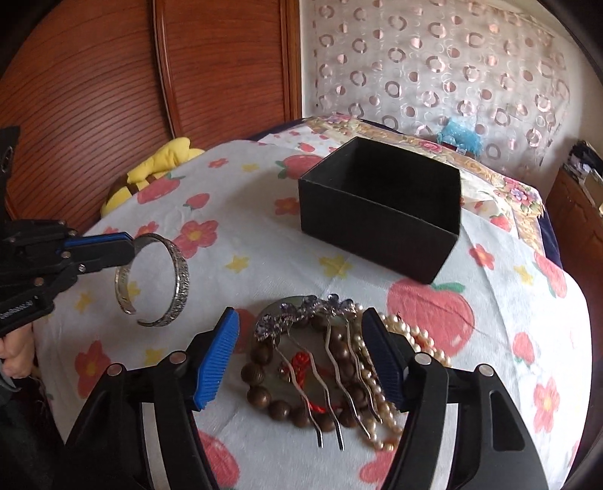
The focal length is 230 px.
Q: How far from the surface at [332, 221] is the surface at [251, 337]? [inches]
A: 4.2 inches
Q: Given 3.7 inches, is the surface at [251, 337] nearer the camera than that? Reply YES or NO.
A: NO
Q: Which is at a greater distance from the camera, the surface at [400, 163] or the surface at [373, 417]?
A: the surface at [400, 163]
